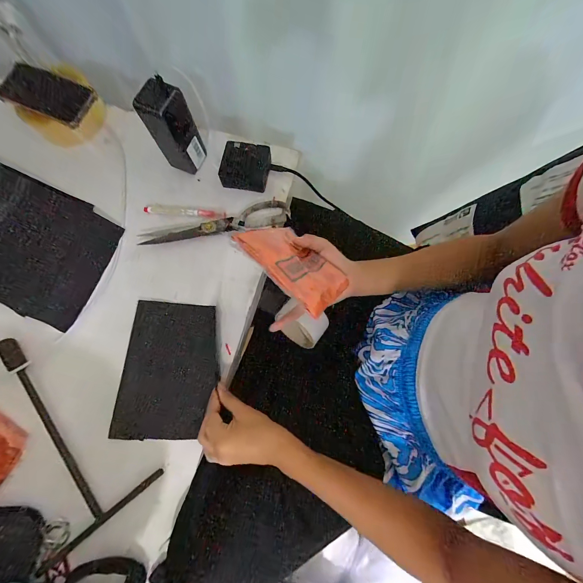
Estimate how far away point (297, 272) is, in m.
0.32
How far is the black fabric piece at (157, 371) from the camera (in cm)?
41.4
